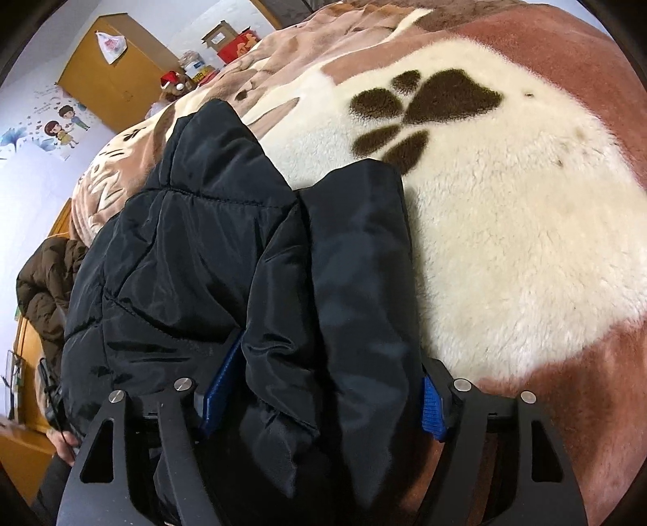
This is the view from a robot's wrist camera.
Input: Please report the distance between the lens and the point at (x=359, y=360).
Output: 8 centimetres.
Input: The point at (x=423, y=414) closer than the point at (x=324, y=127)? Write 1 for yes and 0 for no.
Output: 1
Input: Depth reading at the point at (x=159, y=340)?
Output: 11 centimetres.
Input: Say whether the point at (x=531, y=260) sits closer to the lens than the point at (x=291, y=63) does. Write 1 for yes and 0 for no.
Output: 1
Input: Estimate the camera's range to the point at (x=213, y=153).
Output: 11 centimetres.
